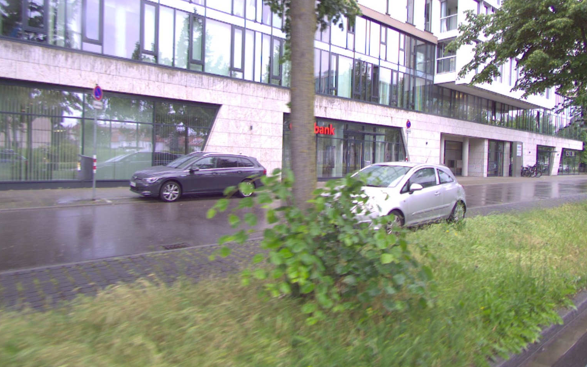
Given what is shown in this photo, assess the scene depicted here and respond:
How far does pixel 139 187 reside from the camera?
11.4m

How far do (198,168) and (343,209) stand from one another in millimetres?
6046

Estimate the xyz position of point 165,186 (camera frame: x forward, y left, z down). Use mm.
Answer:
(11511, 3784, 66)

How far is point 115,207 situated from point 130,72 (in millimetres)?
6691

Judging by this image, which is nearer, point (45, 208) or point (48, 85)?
point (45, 208)

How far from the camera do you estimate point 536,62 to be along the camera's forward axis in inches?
405

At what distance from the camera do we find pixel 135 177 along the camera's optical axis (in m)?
11.5

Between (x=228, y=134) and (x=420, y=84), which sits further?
(x=420, y=84)

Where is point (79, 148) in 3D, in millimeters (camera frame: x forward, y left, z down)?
(14095, 7787, -1248)

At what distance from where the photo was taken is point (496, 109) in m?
35.1

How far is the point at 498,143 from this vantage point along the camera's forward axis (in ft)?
126

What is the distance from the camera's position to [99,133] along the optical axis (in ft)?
48.3

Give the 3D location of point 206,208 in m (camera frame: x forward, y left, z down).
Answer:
(10.79, 2.41, 0.65)

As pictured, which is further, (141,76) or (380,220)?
(141,76)

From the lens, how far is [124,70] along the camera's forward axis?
47.8 feet

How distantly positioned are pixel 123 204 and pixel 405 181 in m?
7.76

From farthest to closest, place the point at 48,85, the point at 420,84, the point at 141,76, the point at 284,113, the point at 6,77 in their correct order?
the point at 420,84 → the point at 284,113 → the point at 141,76 → the point at 48,85 → the point at 6,77

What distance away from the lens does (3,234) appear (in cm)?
698

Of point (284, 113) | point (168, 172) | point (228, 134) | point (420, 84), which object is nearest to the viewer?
point (168, 172)

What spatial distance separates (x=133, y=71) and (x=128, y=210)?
23.3 ft

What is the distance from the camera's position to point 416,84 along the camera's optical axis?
26.8 m

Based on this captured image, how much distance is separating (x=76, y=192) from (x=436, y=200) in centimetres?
1131

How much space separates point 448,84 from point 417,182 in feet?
79.9
